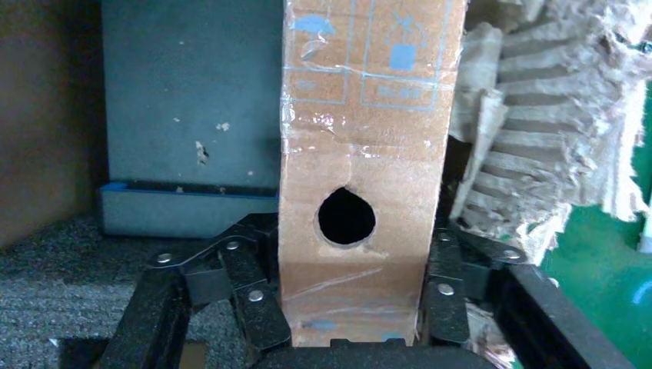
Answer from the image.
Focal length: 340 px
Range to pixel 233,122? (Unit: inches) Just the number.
10.8

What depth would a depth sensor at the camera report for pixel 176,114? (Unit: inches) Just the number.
10.6

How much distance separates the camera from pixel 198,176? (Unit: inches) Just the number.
11.1

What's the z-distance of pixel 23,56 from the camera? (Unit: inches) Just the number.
9.4

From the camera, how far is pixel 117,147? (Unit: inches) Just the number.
10.8

